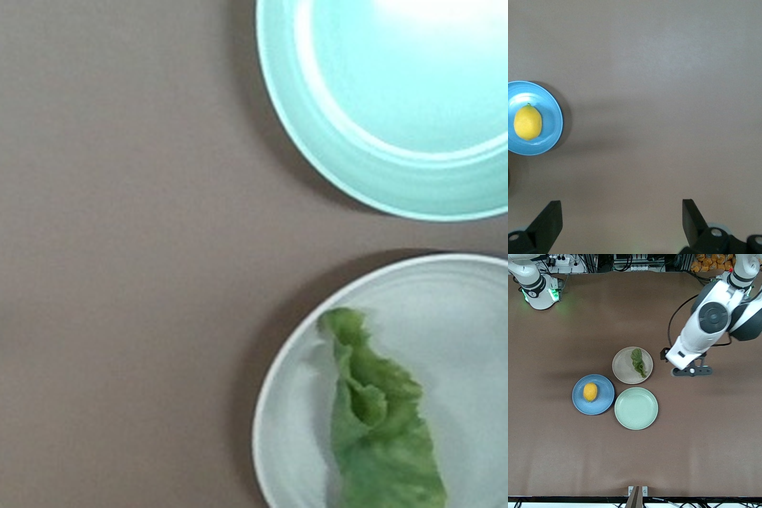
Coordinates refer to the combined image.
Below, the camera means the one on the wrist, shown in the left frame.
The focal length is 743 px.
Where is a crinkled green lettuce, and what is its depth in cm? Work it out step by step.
Pixel: (383, 444)
Endpoints: (328, 439), (431, 433)
Apparent size = sqrt((431 - 328)^2 + (439 - 433)^2) = 103 px
Real size: about 5.5 cm
Depth = focal length * real size / apparent size = 743 * 5.5 / 103 = 39.7 cm
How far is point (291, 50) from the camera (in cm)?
35.1
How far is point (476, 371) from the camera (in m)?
0.417
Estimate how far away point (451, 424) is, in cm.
42.7
